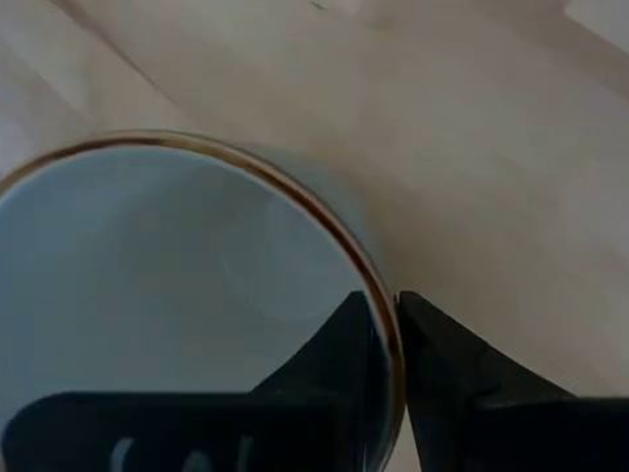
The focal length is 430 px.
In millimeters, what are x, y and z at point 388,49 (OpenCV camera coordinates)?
(35, -87, 195)

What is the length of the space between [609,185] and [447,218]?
66 mm

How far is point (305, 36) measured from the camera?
21.2 cm

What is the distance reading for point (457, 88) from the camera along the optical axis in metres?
0.182

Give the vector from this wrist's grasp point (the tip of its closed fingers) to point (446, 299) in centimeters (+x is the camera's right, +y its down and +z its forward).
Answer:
(4.0, 0.9, 8.1)

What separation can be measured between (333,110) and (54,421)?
19.0 centimetres

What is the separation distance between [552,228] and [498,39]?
0.274 feet

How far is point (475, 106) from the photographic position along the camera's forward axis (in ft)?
0.590

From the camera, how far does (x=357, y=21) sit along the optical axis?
0.201 meters

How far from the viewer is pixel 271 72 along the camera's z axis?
8.71 inches

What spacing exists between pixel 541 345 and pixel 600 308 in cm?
2.8

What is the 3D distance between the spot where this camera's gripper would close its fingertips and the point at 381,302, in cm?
2.7

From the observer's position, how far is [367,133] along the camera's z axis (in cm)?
20.1

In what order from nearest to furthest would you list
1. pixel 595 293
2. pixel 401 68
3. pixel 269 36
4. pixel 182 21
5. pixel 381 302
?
pixel 381 302 → pixel 595 293 → pixel 401 68 → pixel 269 36 → pixel 182 21

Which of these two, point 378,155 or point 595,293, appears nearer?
point 595,293

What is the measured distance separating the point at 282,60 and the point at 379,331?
17.4cm

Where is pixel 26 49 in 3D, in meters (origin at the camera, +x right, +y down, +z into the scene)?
(-0.190, -0.124, 0.298)

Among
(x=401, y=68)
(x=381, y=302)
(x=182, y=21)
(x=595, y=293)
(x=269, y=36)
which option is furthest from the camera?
(x=182, y=21)

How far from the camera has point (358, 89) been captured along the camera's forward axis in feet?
0.663

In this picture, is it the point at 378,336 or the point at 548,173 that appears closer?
the point at 378,336

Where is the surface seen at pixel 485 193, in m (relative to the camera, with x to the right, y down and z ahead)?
(0.075, -0.019, 0.180)

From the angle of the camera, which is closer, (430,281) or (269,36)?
(430,281)

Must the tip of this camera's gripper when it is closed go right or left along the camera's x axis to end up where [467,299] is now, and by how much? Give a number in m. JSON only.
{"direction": "right", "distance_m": 0.049}

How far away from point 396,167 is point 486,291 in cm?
7.0

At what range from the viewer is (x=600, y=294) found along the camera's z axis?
162mm

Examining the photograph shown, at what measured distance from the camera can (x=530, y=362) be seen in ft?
0.572

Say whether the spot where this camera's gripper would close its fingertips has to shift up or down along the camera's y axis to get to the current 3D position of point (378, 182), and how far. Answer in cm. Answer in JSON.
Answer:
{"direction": "up", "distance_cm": 4.5}
